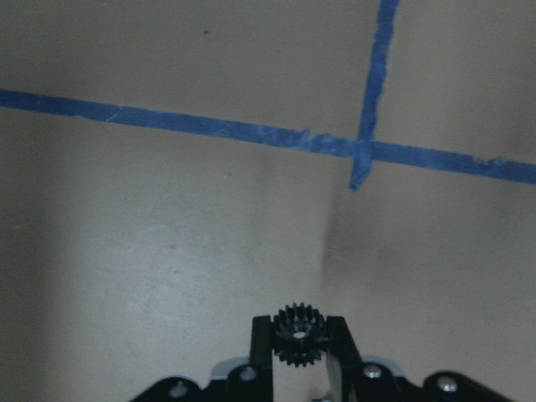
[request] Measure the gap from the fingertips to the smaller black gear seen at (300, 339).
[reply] 0.010m.
